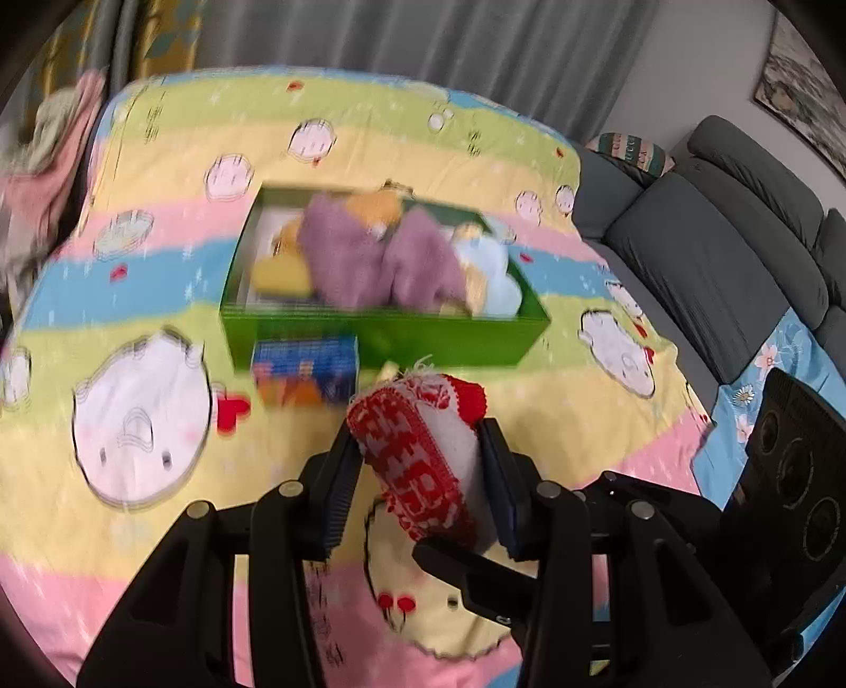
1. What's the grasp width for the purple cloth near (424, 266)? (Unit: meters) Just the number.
0.052
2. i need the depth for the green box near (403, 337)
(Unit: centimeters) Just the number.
24.1
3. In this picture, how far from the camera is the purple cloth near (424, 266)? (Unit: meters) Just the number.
0.236
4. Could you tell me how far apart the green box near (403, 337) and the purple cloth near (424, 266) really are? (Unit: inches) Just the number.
2.2
